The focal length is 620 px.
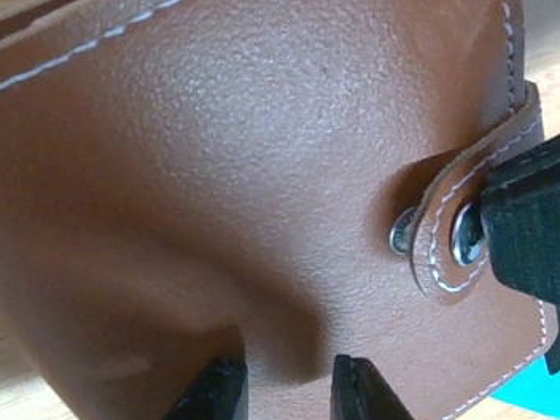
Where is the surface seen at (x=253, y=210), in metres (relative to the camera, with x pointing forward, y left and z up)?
(0.081, 0.003, 0.000)

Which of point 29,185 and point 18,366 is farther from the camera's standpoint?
point 18,366

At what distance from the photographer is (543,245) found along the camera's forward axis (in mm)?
85

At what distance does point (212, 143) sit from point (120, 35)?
0.02 metres

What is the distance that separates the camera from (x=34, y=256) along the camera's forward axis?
71 millimetres

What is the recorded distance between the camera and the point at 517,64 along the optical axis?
0.09 m

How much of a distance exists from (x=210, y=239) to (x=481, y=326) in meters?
0.06

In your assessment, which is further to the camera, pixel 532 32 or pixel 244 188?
pixel 532 32

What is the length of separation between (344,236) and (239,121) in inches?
1.02

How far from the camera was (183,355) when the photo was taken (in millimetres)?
89

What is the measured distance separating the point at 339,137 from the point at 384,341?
4.0 cm

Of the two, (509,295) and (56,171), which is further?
(509,295)

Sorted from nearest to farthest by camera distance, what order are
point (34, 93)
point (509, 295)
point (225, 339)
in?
point (34, 93) → point (225, 339) → point (509, 295)

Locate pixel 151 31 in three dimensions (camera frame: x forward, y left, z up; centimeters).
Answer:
(6.3, 1.3, 1.9)

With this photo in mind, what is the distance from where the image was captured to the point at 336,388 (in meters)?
0.09

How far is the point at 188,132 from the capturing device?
71mm

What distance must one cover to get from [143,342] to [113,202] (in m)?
0.02

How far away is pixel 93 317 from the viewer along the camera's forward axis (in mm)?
79

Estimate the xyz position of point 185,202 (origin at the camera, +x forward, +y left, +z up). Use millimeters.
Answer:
(76, 11, 1)

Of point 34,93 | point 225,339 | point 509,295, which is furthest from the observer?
point 509,295

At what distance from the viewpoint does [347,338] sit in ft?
0.33

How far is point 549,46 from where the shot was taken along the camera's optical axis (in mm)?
111
